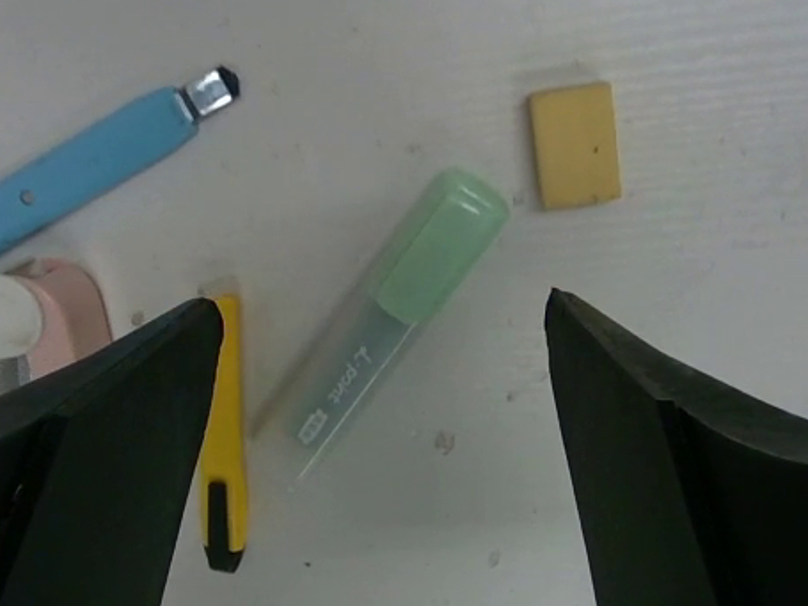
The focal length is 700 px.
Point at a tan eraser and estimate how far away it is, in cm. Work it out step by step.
Position in the image: (574, 118)
Edge pixels: (569, 88), (583, 205)
Span in the image = sqrt((583 - 569)^2 + (205 - 88)^2) = 118 px
Physical span: about 3.3 cm
Distance = focal length * physical span / span in the image = 700 * 3.3 / 118 = 19.6 cm
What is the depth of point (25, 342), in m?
0.207
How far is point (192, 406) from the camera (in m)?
0.129
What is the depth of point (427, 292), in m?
0.204
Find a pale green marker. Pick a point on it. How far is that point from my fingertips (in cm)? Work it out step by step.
Where the fingertips would meet: at (382, 310), depth: about 14.9 cm
Pale green marker: at (460, 214), depth: about 20.0 cm
Forward = object depth - fingertip depth = 20.0 - 14.9 = 5.1 cm
Right of the fingertips: about 2.1 cm
Down from the fingertips: about -2.1 cm
Total distance = sqrt(forward^2 + right^2 + down^2) = sqrt(5.1^2 + 2.1^2 + (-2.1)^2) = 5.9 cm
